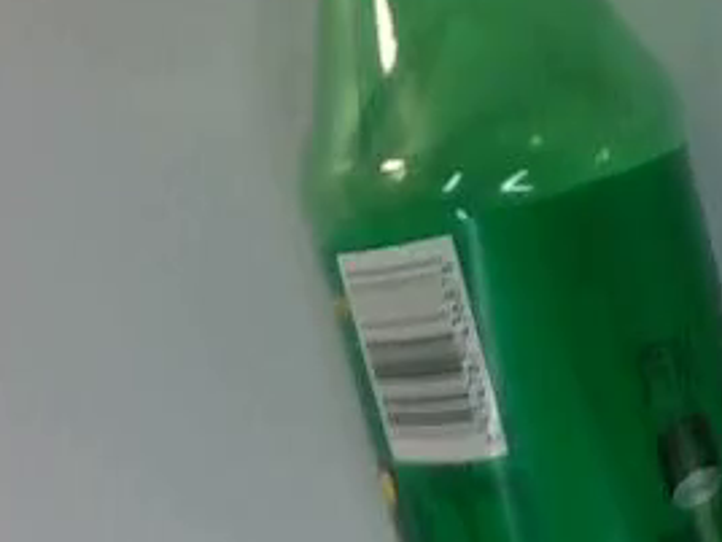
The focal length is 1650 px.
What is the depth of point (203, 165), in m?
0.29
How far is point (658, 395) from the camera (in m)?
0.24
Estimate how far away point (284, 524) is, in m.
0.30
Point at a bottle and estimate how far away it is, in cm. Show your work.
Position in the image: (497, 176)
Edges: (351, 358), (715, 270)
Span in pixels = sqrt((715 - 351)**2 + (358 - 270)**2) = 374 px
Actual span ~ 5.7 cm
Depth = focal length * actual span / span in pixels = 1650 * 5.7 / 374 = 25.1 cm
